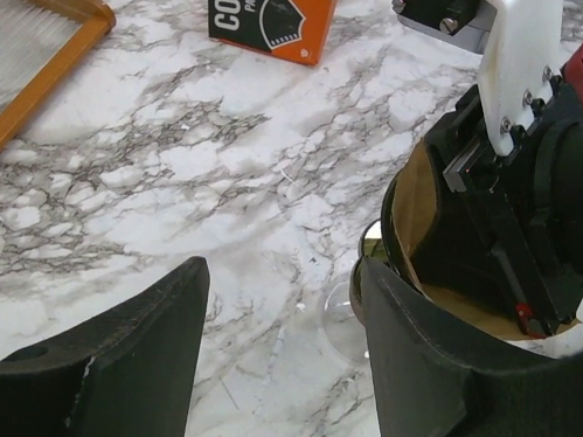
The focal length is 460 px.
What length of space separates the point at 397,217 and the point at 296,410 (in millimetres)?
229

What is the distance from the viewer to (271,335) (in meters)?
0.408

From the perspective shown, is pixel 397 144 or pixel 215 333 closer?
pixel 215 333

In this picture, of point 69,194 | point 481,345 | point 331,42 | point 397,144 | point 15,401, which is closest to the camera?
point 15,401

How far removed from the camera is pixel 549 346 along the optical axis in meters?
0.440

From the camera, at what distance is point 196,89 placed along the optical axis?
50.8 centimetres

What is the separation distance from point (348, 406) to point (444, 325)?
1.095ft

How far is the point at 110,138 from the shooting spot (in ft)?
1.533

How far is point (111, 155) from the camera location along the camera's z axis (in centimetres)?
45.9

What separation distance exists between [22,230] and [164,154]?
145 mm

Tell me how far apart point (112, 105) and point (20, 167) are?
109mm

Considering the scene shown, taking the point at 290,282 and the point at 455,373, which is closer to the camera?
the point at 455,373

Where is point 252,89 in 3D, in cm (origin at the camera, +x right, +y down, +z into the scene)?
(-4.4, -14.7, 51.9)

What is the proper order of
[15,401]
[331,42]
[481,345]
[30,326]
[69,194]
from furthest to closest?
1. [331,42]
2. [69,194]
3. [30,326]
4. [481,345]
5. [15,401]

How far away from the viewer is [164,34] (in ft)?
1.755

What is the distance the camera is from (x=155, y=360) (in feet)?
0.319

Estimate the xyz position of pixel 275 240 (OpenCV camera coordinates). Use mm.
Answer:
(-16, 21, 446)

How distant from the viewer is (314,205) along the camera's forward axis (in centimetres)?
46.8

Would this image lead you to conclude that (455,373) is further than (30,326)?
No

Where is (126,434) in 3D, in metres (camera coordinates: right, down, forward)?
(-0.029, 0.038, 0.082)

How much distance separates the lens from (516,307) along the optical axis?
0.193 m

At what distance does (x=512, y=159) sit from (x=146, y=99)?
16.55 inches

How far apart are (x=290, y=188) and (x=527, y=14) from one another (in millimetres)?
335
